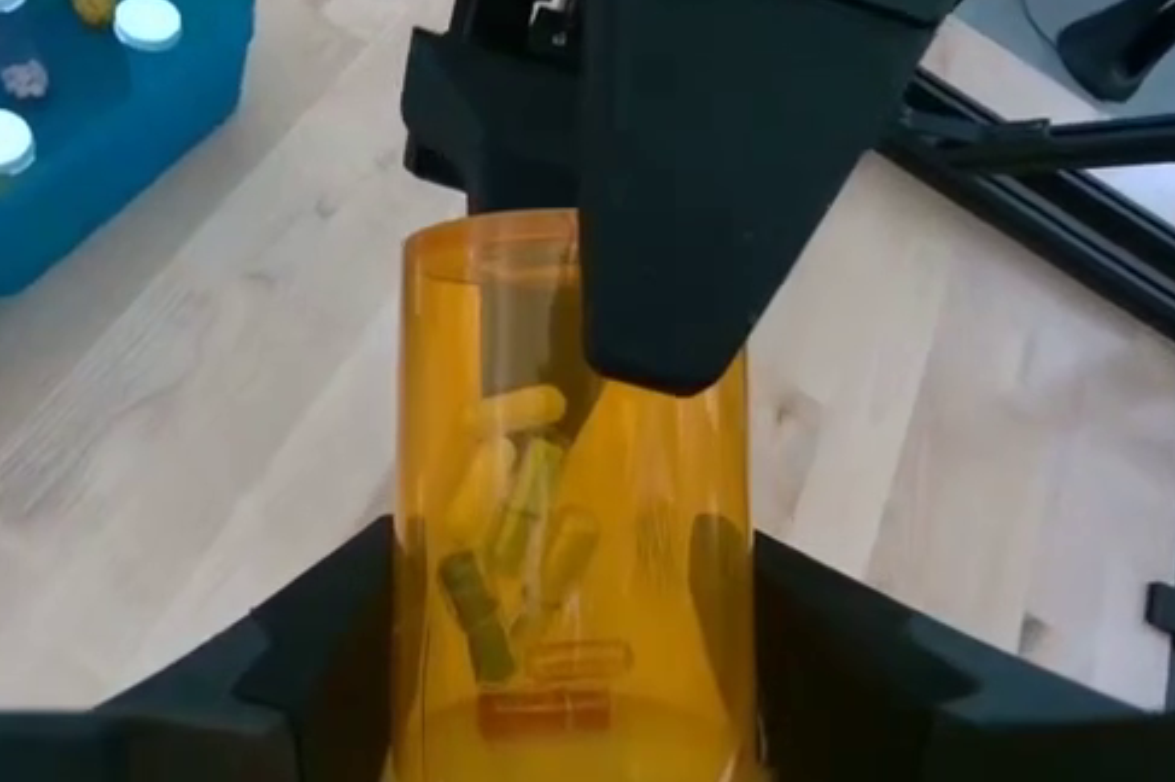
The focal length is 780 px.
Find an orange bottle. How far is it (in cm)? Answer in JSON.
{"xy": [575, 732], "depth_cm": 7.5}
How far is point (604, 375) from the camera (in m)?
0.07
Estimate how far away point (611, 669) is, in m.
0.08
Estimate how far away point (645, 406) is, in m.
0.08
